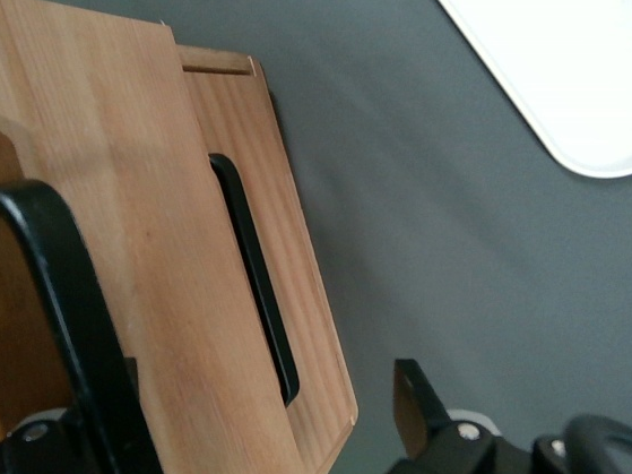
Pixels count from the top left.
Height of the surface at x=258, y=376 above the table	6.9 inches
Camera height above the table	13.0 inches
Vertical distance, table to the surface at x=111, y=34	7.8 inches
